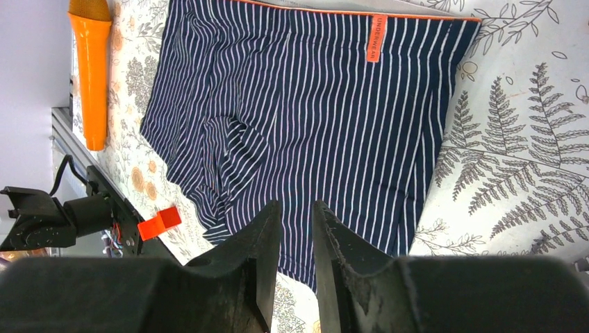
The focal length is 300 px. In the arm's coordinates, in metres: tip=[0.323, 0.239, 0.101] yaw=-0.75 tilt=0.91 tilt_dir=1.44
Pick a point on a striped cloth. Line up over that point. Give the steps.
Striped cloth: at (297, 124)
Where the gripper would land: (373, 176)
Offset right in the image: about -0.066 m
Offset up in the image: about 0.037 m
Image right, in the arm's axes = (cos(yaw), sin(yaw)) = (cos(-0.75), sin(-0.75)) = (0.732, -0.682)
Image up, in the arm's axes = (-sin(yaw), cos(yaw)) = (0.682, 0.732)
Move = offset right * image right + offset up * image up = -0.066 * (0.732, -0.682) + 0.037 * (0.682, 0.732) = (-0.023, 0.072) m
New position = tip + move = (0.323, 0.239) + (-0.023, 0.072) = (0.300, 0.311) m
Distance to move = sqrt((-0.023)^2 + 0.072^2) = 0.076 m
Lined up already (within 0.02 m)? 0.076 >= 0.02, so no
